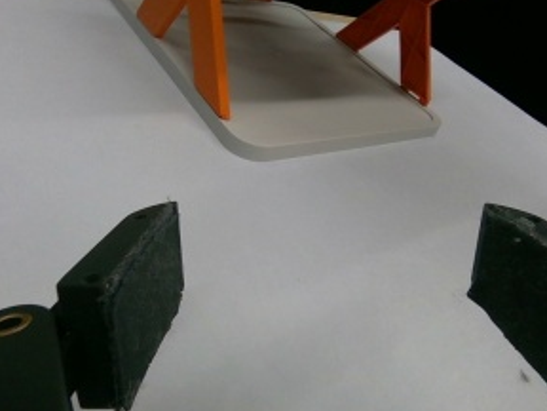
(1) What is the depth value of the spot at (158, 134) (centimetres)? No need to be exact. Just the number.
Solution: 25
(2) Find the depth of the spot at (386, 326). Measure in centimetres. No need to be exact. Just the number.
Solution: 20
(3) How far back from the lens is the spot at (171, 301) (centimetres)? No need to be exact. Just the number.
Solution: 10
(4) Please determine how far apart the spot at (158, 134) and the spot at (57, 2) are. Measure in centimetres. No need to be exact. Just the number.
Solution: 18
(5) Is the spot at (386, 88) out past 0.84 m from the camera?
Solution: no
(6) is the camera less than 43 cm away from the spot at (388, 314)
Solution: yes
